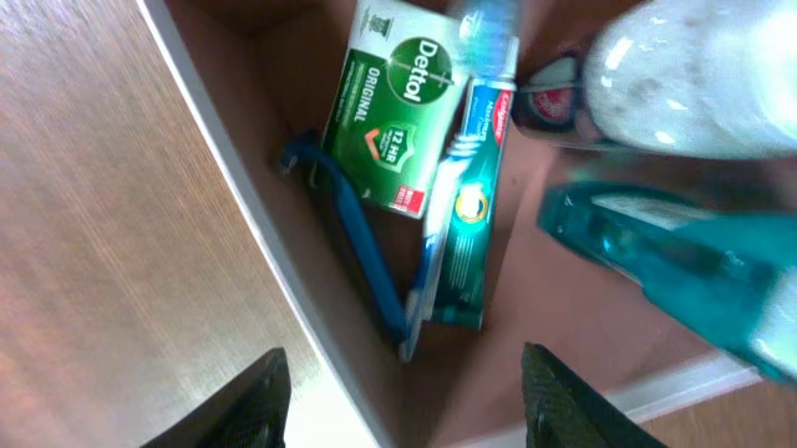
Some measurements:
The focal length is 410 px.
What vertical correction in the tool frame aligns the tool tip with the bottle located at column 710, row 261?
Approximately 2 centimetres up.

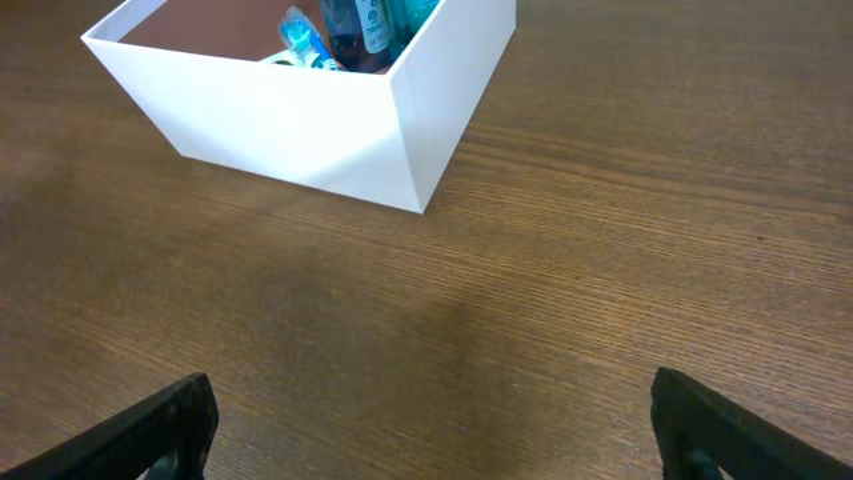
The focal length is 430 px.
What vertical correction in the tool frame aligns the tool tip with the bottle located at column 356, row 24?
Approximately 8 centimetres up.

